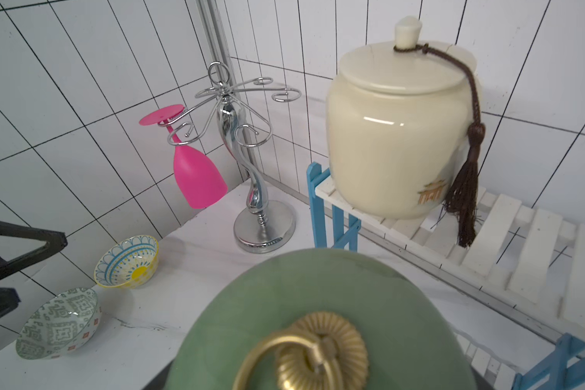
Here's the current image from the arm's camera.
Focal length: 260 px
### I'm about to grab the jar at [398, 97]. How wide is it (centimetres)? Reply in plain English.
The physical width of the jar at [398, 97] comes out to 10.5 cm.

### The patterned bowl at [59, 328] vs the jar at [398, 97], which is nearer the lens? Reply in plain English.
Of the patterned bowl at [59, 328] and the jar at [398, 97], the one in front from the camera's view is the jar.

